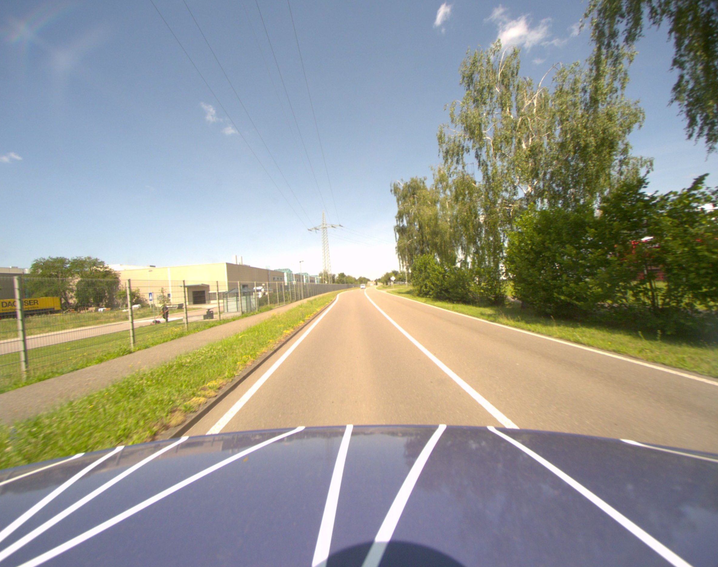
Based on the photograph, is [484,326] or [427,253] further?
[427,253]

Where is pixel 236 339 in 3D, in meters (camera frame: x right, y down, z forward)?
(-3.62, 1.66, 8.00)

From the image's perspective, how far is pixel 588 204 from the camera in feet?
37.3

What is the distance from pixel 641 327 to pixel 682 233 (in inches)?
93.9

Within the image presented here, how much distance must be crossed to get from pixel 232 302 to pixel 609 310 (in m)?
15.3

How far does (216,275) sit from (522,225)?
240 feet

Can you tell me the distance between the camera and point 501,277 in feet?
49.9

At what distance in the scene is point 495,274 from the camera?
14.8 meters

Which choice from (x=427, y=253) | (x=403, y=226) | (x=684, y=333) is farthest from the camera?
(x=403, y=226)

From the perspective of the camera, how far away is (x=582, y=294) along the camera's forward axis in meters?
7.71

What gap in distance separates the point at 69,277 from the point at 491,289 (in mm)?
83293

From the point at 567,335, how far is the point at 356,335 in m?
5.93

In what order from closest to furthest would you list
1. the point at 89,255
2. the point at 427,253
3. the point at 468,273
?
the point at 468,273 < the point at 427,253 < the point at 89,255

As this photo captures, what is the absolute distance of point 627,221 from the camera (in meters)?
7.91

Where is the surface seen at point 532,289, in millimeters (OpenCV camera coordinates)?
(6330, 226, 10217)

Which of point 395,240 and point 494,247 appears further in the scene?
point 395,240

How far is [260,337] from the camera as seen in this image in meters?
8.29

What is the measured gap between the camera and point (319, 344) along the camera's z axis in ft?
25.5

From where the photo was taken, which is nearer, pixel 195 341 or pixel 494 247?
pixel 195 341

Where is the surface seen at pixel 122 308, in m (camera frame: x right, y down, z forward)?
(-6.51, 0.70, 7.35)

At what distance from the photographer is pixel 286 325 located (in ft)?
34.4

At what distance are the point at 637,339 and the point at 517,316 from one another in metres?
5.14

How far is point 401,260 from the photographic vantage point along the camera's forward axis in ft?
110
